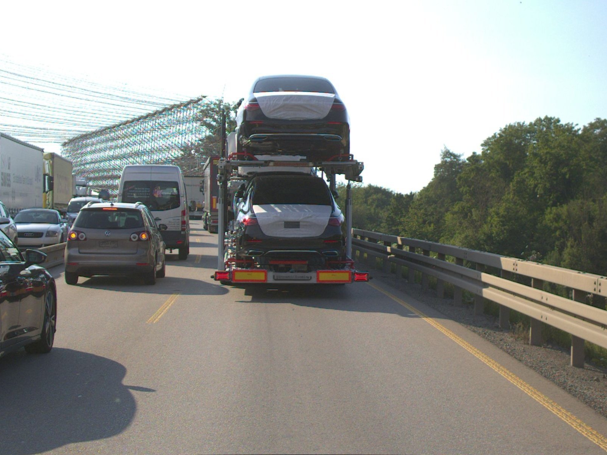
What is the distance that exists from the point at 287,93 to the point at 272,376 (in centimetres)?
957

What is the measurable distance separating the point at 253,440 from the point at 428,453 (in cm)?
122

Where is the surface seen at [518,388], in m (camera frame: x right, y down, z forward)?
(1.84, 1.37, 11.11)

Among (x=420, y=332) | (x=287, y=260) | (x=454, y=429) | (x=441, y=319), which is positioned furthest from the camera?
(x=287, y=260)

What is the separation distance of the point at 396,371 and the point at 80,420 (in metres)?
3.88

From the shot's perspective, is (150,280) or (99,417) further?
(150,280)

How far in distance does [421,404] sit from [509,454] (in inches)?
78.8

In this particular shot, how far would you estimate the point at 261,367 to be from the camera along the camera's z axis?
487 inches

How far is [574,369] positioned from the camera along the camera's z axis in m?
12.8

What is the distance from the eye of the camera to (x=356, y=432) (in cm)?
885

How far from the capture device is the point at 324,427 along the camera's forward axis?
9087 millimetres

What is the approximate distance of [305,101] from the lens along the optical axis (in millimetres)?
20547

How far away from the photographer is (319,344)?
1464cm

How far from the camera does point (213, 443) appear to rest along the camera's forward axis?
8.47m

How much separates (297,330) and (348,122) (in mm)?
5418

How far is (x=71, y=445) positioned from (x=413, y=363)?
17.2ft

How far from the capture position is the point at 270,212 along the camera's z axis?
20.8 metres

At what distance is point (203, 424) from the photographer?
9.20m

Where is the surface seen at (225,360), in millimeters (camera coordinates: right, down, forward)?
(-782, 1323, 13016)

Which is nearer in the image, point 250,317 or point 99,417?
point 99,417

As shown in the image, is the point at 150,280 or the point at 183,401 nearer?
the point at 183,401

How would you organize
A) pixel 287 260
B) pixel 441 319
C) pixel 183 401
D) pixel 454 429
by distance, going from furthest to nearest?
1. pixel 287 260
2. pixel 441 319
3. pixel 183 401
4. pixel 454 429

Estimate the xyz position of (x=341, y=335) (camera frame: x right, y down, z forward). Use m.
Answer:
(0.46, 1.29, 15.72)
